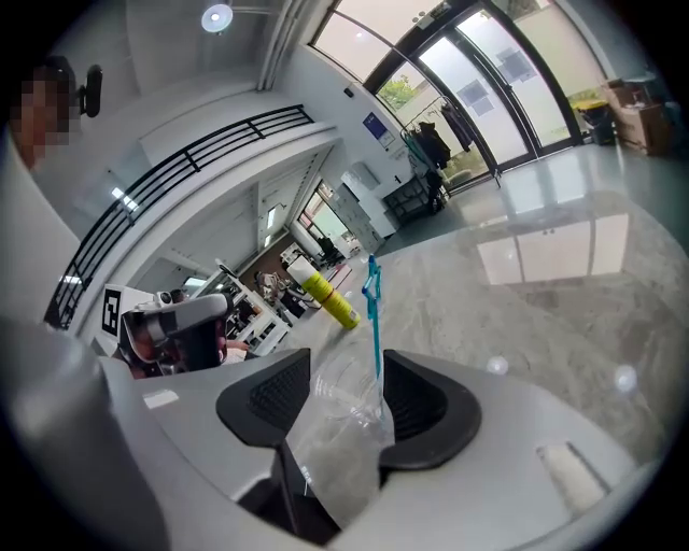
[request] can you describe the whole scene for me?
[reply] a gripper with black ridged pads is holding something clear and plastic with a thin blue piece sticking up, above a shiny grey marbled surface. a yellow-green cylinder with a white end is just beyond it. the room behind has glass doors, clothes hanging on a rack, a balcony with a black railing, and a person at the left edge whose face is blurred out.
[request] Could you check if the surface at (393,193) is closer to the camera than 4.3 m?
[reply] Yes
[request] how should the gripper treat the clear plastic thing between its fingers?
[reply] squeeze it gently, since it looks thin and could get crushed.
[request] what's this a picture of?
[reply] it's a fisheye view of a gripper holding a clear plastic item with a blue piece on it, in a bright indoor space with big glass doors.
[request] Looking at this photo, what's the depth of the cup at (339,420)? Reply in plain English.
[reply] It's about 0.2 m away.
